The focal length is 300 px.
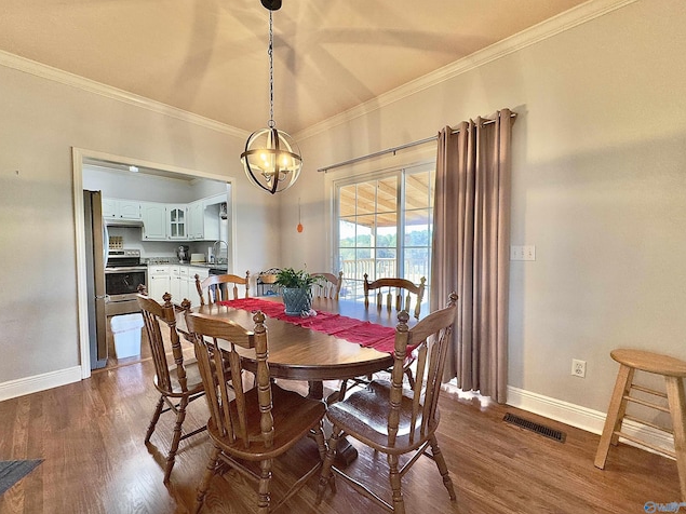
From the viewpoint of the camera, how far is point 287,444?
1185mm

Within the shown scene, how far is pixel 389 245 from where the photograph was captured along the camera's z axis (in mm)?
3060

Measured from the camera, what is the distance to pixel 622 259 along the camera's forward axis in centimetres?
182

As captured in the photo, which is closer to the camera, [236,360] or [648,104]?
[236,360]

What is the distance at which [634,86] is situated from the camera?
1760 millimetres

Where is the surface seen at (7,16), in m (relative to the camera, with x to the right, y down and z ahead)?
(-2.18, -1.56, 1.91)

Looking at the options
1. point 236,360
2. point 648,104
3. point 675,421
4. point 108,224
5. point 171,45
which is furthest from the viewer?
point 108,224

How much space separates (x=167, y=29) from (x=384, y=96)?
185 cm

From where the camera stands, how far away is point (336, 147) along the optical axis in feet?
11.4

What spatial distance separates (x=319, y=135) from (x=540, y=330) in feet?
10.2

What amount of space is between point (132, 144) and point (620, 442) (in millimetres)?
4568

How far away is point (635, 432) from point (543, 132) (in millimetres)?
1992

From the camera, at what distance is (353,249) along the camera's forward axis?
3.43m

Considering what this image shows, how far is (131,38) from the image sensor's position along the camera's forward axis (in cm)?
211

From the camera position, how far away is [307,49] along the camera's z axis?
2236 mm

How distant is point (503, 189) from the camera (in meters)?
2.15

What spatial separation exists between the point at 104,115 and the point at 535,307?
4.06 m

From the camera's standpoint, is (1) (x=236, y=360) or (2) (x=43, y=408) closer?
(1) (x=236, y=360)

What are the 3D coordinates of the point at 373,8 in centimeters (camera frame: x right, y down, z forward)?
(19, -156, 186)

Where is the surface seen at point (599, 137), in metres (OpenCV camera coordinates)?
(1.62, -0.75, 1.87)

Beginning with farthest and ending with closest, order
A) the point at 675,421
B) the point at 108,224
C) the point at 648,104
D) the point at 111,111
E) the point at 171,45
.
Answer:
the point at 108,224
the point at 111,111
the point at 171,45
the point at 648,104
the point at 675,421

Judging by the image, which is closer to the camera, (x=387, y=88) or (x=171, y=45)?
(x=171, y=45)

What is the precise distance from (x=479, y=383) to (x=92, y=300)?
11.7 ft
